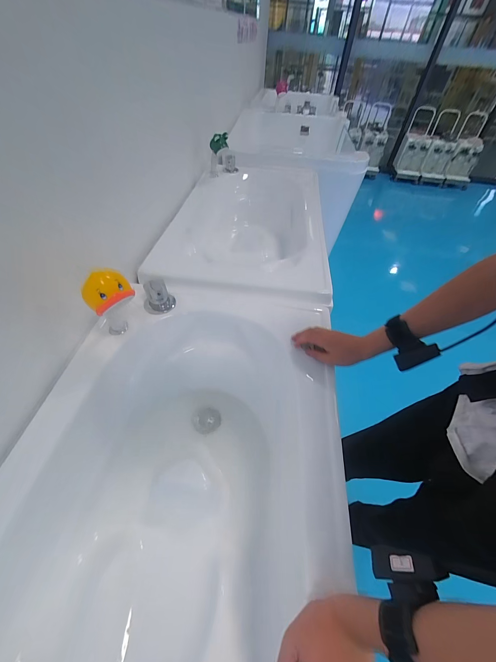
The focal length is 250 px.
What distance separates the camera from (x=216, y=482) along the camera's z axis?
1.948 ft

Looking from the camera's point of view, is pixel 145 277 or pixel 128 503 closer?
pixel 128 503

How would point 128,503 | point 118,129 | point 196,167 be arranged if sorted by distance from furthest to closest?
point 196,167, point 118,129, point 128,503

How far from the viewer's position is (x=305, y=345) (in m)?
0.571

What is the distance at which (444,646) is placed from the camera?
19.6 cm

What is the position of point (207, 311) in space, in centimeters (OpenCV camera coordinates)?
(-10.1, -4.4, 64.0)

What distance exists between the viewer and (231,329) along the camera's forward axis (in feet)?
2.196

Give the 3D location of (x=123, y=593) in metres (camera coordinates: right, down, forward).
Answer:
(-0.220, 0.466, 0.420)

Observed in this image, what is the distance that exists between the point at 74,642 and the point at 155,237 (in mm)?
1713

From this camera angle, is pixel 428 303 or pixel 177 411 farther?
pixel 177 411

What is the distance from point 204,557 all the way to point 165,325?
50.7cm

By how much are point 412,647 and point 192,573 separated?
40.6 centimetres

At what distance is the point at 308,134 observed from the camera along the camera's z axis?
221.9 cm

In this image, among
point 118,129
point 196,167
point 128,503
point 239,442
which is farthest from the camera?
point 196,167

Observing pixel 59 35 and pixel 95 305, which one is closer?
pixel 95 305

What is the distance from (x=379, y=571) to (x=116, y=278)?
0.577 meters

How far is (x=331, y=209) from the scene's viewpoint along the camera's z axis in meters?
1.596

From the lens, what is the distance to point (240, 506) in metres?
0.565

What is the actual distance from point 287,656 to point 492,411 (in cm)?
40.3

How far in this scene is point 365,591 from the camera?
419mm

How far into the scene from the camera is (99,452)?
55.6 cm

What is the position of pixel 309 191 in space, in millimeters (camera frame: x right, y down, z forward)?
(339, -756, 1465)

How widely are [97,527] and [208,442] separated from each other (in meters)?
0.273
